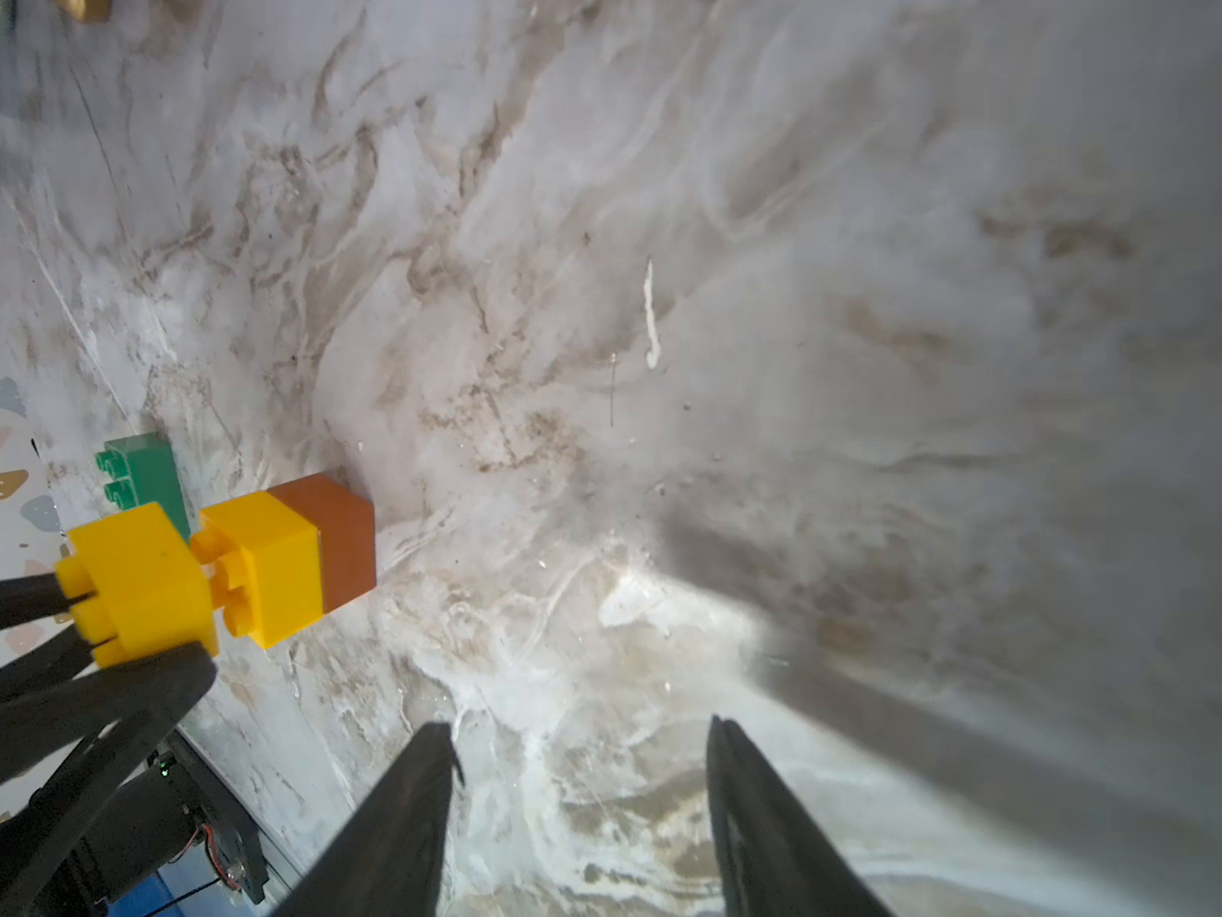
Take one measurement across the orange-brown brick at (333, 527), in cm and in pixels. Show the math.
Physical size ~ 4.2 cm
Opposite edges: (309, 476), (365, 593)
Apparent size = sqrt((365 - 309)**2 + (593 - 476)**2) = 130 px
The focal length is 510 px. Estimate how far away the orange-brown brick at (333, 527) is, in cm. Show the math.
Distance = focal length * physical size / apparent size = 510 * 4.2 / 130 = 16.5 cm
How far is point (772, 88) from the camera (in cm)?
7.9
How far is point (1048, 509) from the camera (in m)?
0.072
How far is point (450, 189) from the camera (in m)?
0.120
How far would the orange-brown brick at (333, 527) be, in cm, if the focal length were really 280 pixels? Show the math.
Distance = focal length * physical size / apparent size = 280 * 4.2 / 130 = 9.0 cm
